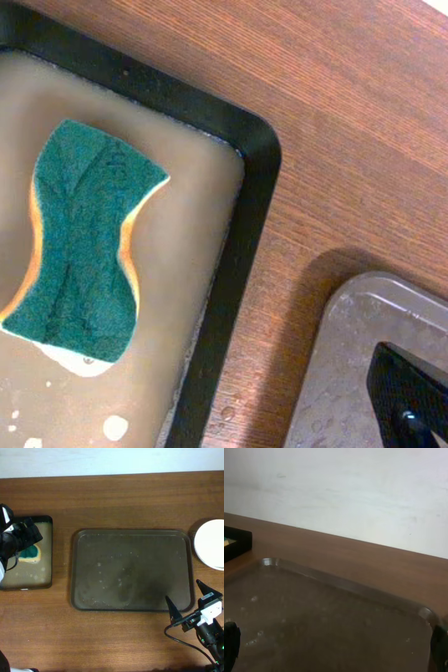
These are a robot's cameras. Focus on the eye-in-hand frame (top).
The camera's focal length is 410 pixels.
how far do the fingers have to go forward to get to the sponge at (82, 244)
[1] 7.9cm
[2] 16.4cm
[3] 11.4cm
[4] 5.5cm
[3] 11.4cm
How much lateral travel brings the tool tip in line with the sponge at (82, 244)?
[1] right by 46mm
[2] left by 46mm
[2] left by 46mm
